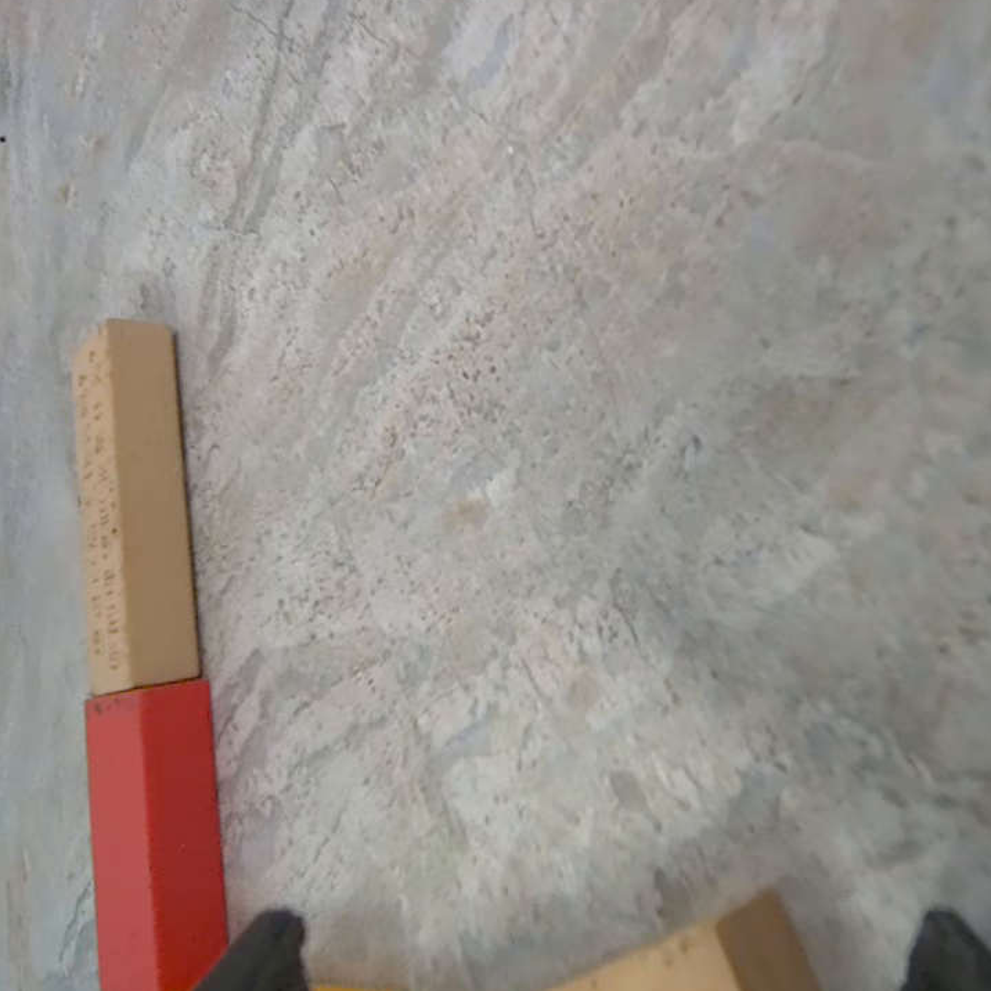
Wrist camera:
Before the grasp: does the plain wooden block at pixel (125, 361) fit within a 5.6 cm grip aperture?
Yep.
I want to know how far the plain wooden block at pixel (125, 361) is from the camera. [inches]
Approx. 8.1 in.
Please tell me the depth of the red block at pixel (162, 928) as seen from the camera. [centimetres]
Approx. 18.2 cm.
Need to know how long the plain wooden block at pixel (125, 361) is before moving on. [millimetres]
Approx. 74 mm.
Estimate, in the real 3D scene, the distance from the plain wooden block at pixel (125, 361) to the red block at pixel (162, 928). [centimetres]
Approx. 10.9 cm.
